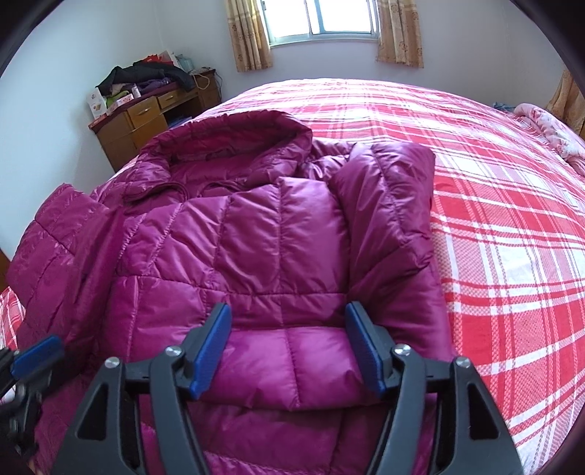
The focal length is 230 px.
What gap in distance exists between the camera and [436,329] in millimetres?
79

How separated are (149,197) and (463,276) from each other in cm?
30.7

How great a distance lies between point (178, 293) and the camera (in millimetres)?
126

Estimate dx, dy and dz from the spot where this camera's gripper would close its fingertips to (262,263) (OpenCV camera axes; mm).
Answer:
(-15, -28, 4)

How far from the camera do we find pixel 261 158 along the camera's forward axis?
0.685ft

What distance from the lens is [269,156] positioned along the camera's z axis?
20.1 centimetres

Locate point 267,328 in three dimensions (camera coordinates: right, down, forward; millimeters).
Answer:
(-10, 43, 116)

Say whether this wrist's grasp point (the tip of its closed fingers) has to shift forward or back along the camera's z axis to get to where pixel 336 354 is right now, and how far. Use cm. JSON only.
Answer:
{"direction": "back", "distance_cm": 3.6}

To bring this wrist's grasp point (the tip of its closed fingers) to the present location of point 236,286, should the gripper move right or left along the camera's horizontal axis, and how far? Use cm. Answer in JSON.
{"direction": "left", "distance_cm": 3.1}

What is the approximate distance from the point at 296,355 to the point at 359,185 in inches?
4.23

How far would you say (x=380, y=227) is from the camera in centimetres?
10.9

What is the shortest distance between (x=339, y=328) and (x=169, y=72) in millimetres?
2082

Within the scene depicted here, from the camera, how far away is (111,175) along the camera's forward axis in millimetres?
1450

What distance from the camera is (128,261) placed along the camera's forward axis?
13.9 cm

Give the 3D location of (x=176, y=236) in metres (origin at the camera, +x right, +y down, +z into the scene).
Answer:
(-0.081, -0.009, 0.152)

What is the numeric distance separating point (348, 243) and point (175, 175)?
22.7 cm

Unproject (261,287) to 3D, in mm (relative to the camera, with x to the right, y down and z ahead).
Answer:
(-14, 22, 126)

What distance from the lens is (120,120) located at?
1.040 meters

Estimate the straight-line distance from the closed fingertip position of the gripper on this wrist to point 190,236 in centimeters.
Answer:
8.6

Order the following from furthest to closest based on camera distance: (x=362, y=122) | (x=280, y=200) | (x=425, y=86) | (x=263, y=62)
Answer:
(x=263, y=62) → (x=425, y=86) → (x=362, y=122) → (x=280, y=200)

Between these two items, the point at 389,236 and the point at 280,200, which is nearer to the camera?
the point at 389,236

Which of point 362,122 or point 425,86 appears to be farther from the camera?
point 425,86

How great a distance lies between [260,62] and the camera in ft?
4.752

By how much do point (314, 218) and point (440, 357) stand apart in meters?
0.110

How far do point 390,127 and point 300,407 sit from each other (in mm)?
382

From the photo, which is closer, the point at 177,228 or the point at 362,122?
the point at 177,228

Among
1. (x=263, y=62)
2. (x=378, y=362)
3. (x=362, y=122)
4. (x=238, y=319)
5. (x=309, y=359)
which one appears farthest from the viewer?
(x=263, y=62)
